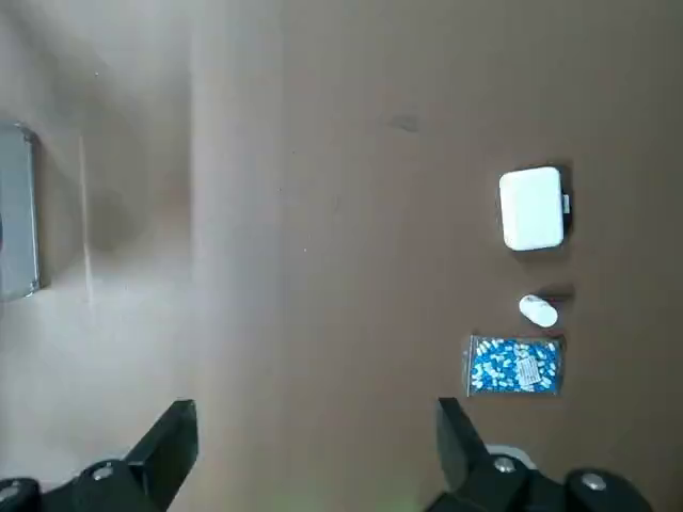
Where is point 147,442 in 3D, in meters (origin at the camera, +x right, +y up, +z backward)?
(-0.053, -0.050, -0.112)

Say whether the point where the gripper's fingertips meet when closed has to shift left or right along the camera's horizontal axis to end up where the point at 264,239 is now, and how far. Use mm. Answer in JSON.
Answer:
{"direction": "left", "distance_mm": 107}

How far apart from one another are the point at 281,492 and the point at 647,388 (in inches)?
23.46

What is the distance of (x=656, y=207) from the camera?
58.2cm

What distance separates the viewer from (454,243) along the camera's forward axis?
0.600 meters

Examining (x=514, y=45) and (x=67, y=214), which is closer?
(x=514, y=45)

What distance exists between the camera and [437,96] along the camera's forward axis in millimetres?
569

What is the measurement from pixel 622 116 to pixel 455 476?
2.058 feet

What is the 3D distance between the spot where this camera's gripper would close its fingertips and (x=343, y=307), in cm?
46.5

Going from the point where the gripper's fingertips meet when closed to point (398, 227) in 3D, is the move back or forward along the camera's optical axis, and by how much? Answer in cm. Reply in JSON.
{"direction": "forward", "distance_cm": 44.4}

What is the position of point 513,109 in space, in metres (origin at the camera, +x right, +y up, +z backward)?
(0.237, 0.206, -0.569)

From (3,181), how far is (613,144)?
83.6cm

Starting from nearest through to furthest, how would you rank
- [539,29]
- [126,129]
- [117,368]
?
[539,29] < [126,129] < [117,368]

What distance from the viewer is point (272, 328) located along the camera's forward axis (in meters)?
0.629

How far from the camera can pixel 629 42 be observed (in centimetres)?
55.1

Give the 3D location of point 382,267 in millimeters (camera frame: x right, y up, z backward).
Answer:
(58, -14, -609)

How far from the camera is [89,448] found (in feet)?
2.210

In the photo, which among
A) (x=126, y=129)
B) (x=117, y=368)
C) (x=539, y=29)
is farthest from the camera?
(x=117, y=368)

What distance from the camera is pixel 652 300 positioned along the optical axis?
0.603 m

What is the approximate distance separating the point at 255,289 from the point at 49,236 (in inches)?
12.72

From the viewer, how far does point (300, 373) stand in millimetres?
639

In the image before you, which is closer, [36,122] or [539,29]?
[539,29]

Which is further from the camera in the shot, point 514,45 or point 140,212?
point 140,212

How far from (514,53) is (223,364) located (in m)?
0.616

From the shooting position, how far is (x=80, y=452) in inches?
26.58

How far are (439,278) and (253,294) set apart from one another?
27.8cm

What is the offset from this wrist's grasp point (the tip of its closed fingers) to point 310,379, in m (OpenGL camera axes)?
(-0.042, -0.133, -0.484)
